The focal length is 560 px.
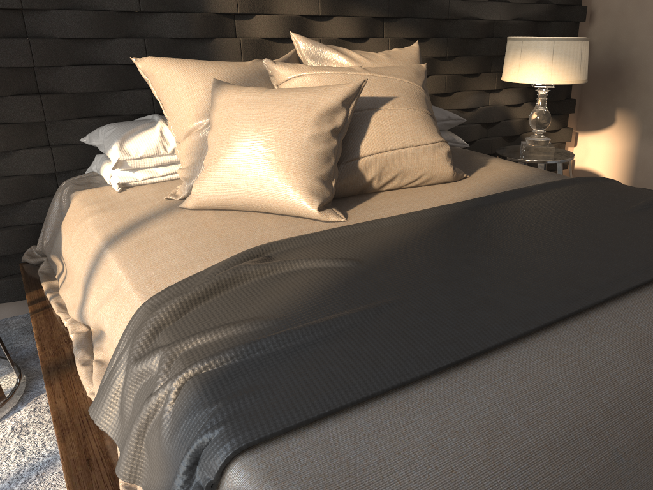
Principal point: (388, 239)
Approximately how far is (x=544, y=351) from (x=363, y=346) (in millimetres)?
332

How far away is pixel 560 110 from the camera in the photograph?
12.7ft

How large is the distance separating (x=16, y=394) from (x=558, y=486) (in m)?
1.76

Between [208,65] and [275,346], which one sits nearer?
[275,346]

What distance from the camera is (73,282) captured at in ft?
5.61

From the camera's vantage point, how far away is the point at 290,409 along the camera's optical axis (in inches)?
33.3

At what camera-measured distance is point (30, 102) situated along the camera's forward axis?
2097 millimetres

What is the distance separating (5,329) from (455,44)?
2582 mm

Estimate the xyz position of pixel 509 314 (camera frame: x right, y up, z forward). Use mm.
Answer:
(234, -145, 1081)

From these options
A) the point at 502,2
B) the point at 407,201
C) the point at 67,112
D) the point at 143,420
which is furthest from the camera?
the point at 502,2

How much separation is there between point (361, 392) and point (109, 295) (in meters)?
0.84

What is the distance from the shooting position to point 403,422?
0.85 meters

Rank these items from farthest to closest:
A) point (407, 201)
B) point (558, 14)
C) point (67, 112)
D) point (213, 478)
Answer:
point (558, 14)
point (67, 112)
point (407, 201)
point (213, 478)

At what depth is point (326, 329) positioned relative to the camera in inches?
40.2

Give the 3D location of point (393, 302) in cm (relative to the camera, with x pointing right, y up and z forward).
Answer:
(1, -12, 111)

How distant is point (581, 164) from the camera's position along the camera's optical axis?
4158 mm

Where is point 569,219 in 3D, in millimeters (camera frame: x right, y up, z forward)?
(511, 57, 1585)

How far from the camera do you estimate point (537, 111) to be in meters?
3.13

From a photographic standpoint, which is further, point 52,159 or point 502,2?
point 502,2

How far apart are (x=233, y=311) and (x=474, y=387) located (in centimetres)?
49

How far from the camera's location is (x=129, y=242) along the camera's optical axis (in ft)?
5.11

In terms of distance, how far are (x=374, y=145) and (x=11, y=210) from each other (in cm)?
149

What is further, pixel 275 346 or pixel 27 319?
pixel 27 319
